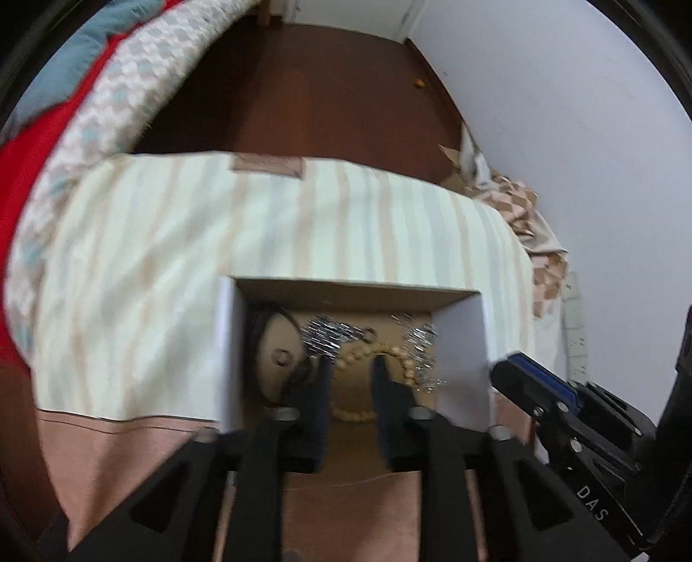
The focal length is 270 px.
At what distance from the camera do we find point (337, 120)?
2.916 ft

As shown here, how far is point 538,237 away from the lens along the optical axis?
23.76 inches

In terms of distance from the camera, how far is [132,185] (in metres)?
0.191

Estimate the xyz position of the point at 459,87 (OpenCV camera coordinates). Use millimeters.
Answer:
(584, -1081, 989)

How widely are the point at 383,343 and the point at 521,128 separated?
1049 millimetres

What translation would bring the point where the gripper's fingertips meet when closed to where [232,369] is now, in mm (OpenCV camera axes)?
(-68, 10, 9)

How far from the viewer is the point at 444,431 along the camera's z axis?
69 millimetres

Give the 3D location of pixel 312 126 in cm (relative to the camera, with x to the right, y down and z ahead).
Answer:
(-13.5, -62.8, 84.6)

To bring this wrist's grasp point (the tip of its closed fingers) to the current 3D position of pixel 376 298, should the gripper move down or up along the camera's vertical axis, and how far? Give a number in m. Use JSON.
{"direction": "up", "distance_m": 0.031}

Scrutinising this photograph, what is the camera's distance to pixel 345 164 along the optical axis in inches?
10.47

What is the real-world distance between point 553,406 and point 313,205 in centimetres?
23.8

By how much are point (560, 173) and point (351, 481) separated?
0.981 metres

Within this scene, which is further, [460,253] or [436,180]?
[436,180]

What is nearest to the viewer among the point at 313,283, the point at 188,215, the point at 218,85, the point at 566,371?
the point at 313,283

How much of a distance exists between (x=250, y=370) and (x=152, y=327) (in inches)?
3.42

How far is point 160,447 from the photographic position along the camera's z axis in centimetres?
14.8

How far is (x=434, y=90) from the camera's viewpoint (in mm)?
1174

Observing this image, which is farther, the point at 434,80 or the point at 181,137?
the point at 434,80

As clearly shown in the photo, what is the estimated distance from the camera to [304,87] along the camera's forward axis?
2.958 ft

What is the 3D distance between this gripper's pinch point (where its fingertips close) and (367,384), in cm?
9.2

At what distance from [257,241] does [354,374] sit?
0.447ft

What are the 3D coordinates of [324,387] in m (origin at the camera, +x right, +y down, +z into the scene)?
(-0.010, 0.039, 0.106)

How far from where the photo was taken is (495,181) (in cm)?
74.4

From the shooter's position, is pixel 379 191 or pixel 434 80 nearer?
pixel 379 191

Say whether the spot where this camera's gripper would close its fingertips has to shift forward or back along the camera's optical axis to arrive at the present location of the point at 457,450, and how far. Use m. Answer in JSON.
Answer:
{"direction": "back", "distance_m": 0.070}

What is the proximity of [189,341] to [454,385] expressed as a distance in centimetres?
21.8

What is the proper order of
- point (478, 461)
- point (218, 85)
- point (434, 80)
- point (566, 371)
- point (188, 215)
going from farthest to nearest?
point (434, 80), point (218, 85), point (566, 371), point (188, 215), point (478, 461)
